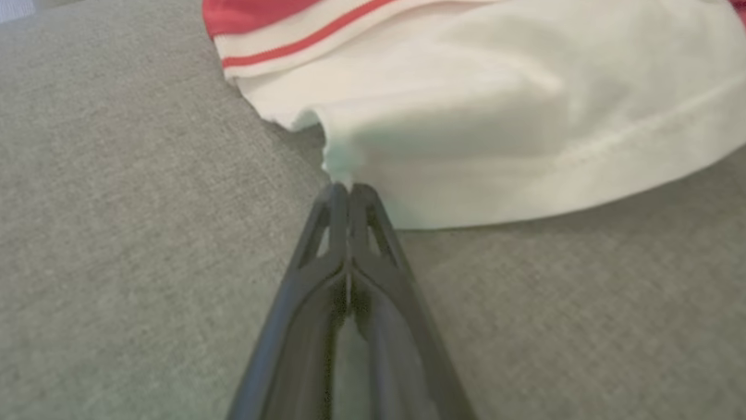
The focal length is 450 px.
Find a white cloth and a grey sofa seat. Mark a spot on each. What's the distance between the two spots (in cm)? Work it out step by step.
White cloth: at (516, 108), depth ≈ 10.6 cm
Grey sofa seat: at (35, 194), depth ≈ 11.7 cm
Offset across the image ≈ 12.3 cm
Depth offset = 11.7 − 10.6 = 1.1 cm
Distance = √(offset across the image² + depth offset²) = √(12.3² + 1.1²) = 12.3 cm
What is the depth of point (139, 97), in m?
0.147
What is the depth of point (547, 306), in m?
0.096
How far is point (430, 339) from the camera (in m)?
0.066
